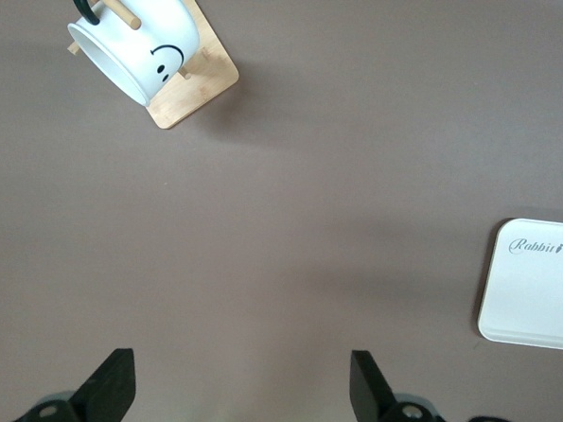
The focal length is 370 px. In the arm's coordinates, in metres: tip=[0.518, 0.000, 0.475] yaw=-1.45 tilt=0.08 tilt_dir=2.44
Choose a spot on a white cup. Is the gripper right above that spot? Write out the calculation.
White cup: pixel (140, 61)
Going straight down, the gripper lands at: (276, 227)
Gap right in the image ~ -0.111 m
Gap up in the image ~ 0.192 m
Image right, in the arm's axes = (cos(yaw), sin(yaw)) = (cos(-1.45), sin(-1.45)) = (0.121, -0.993)
Image up, in the arm's axes = (-sin(yaw), cos(yaw)) = (0.993, 0.121)
Move = gap right * image right + gap up * image up = -0.111 * (0.121, -0.993) + 0.192 * (0.993, 0.121) = (0.177, 0.133) m
Target = tip + move = (0.518, 0.000) + (0.177, 0.133) = (0.695, 0.133) m
Length of the move = sqrt(0.177**2 + 0.133**2) = 0.221 m
Lined up (within 0.02 m)? 0.221 >= 0.02, so no
